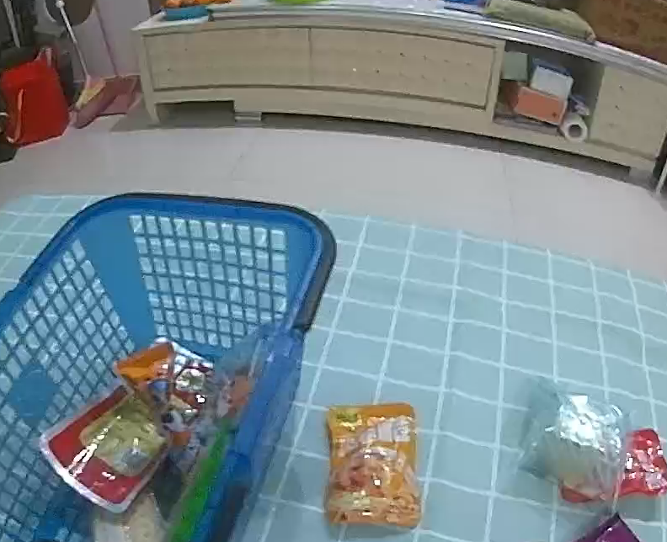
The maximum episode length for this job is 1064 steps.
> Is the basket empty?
No, there are several packets inside the basket.
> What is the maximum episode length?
1064 steps
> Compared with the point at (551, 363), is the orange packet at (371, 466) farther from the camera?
No.
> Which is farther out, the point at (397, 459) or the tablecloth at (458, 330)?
The tablecloth at (458, 330).
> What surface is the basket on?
The basket is on a light blue-green cloth with a white grid pattern.
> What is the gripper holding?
Nothing that can be seen
